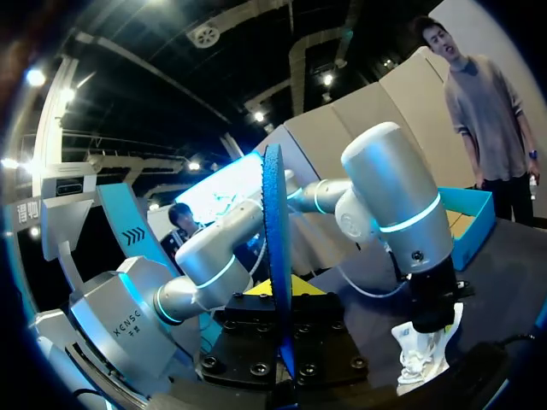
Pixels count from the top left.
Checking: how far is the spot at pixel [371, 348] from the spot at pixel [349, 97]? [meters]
~2.360 m
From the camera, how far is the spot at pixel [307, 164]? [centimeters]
~181.4 cm
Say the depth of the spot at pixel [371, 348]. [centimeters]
~37.9 cm
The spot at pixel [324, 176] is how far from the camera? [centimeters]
~183.1 cm
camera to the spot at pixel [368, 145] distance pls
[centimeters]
~16.8 cm
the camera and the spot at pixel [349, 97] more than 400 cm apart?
no
